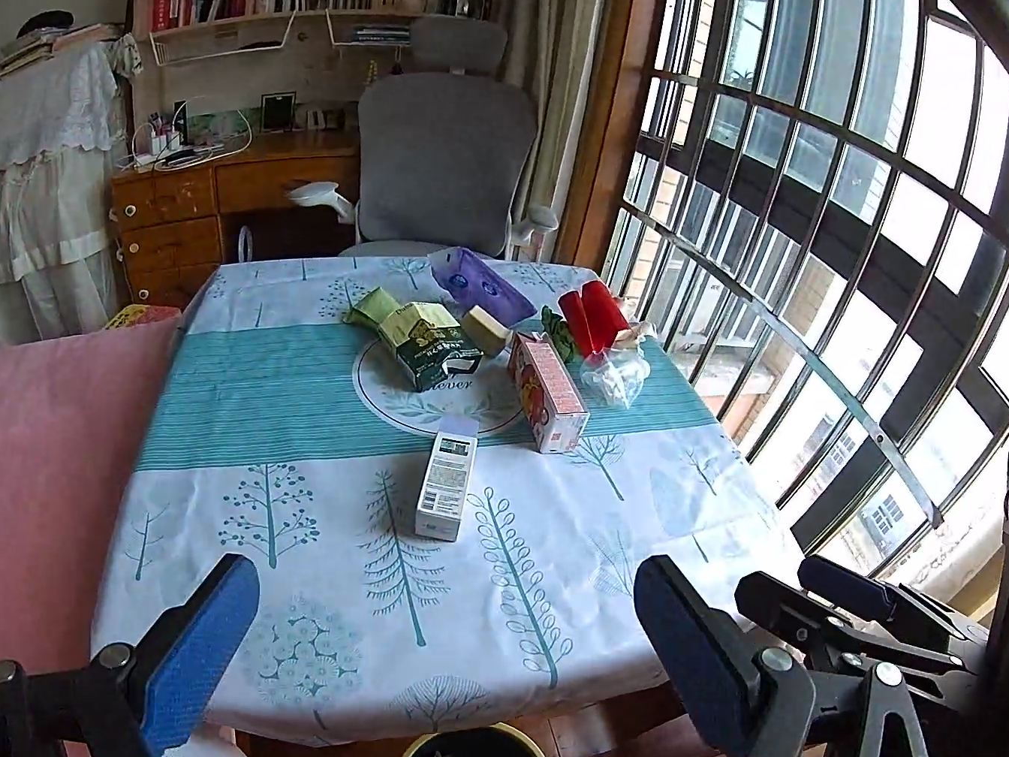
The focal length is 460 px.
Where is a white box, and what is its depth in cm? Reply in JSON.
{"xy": [446, 481], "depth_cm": 36.0}
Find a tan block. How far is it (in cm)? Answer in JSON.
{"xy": [487, 330], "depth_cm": 52.9}
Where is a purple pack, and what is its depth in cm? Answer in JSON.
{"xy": [483, 281], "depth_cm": 58.0}
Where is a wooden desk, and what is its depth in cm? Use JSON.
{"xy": [202, 200], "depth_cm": 108.4}
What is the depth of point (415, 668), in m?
0.284
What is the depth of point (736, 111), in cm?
62.7
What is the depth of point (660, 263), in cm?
101.8
